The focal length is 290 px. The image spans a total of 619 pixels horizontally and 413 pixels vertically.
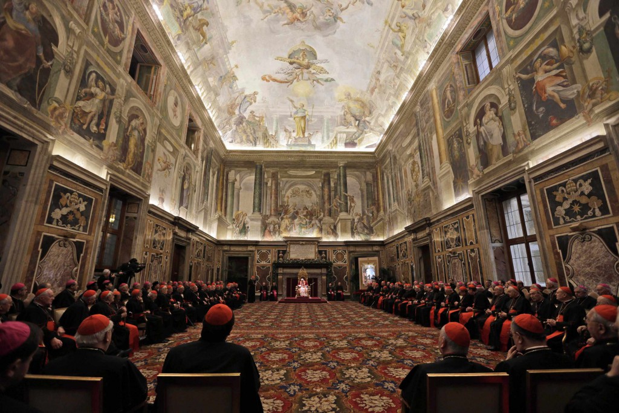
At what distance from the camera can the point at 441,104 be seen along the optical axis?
1196cm

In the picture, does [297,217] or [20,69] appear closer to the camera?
[20,69]

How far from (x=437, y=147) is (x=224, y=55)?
11592 millimetres

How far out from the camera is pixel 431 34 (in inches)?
475

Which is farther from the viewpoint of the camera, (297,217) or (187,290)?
(297,217)

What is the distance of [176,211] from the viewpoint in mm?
12898

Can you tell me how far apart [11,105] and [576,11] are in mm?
11350

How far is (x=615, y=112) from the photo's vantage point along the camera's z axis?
532 cm

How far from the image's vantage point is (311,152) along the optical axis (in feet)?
69.5

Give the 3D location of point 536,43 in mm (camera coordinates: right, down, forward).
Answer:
(5680, -4084, 7289)

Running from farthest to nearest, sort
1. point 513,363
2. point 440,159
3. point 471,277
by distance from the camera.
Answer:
point 440,159 → point 471,277 → point 513,363

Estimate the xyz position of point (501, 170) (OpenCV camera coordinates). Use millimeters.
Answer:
(5564, -1034, 8445)

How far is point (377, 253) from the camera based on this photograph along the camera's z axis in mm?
19734

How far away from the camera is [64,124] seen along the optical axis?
6.67 metres

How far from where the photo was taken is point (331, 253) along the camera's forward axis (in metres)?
19.8

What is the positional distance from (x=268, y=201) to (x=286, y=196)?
1.39 meters

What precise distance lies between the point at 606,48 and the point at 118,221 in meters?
12.9

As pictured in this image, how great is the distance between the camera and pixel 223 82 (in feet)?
54.1

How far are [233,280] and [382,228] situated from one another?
10.7 metres

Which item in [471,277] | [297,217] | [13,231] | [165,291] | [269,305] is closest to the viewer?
[13,231]

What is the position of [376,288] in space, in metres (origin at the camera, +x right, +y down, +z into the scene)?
(3.42, 4.21, 14.91)

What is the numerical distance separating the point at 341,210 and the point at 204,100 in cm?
1115

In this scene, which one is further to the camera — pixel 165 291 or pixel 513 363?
pixel 165 291
